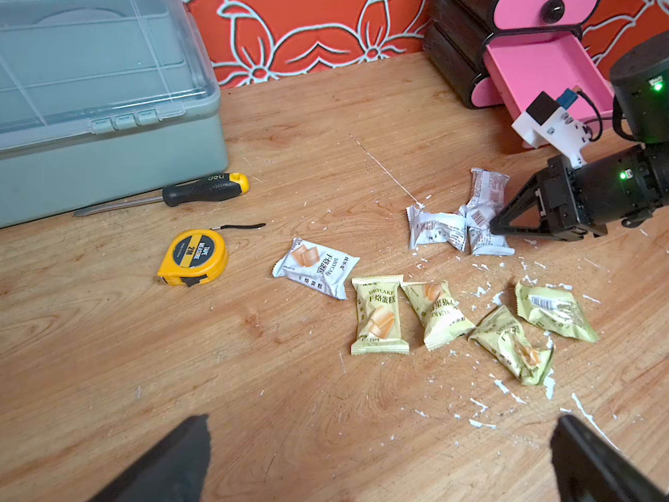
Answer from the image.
The sideways correction needed to align the end effector with the grey lidded bin at (40, 72) is 29.7 centimetres left.
Projected onto the approach axis, the distance from the fingertips to the yellow tape measure at (193, 256) comes to 24.8 centimetres.
I need to move sideways to line up with the screwdriver at (205, 188), and the move is 20.7 centimetres left.
Looking down the gripper's axis, the fingertips are behind the screwdriver at (205, 188) by 33.5 centimetres.
